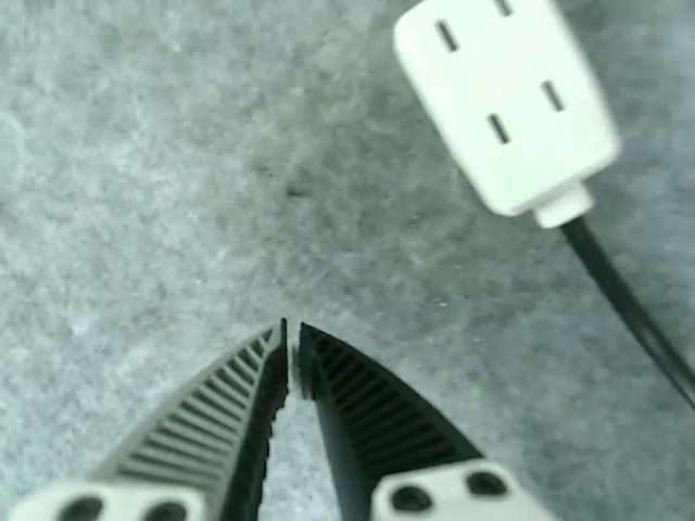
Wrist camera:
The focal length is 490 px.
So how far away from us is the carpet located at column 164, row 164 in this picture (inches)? ~5.3in
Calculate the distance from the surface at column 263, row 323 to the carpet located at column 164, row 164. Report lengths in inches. ~2.0in
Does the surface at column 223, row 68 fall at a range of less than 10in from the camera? yes
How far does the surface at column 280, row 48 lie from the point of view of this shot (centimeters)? ~12.4cm
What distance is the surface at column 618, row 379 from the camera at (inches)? ~5.1in
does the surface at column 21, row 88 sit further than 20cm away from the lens no
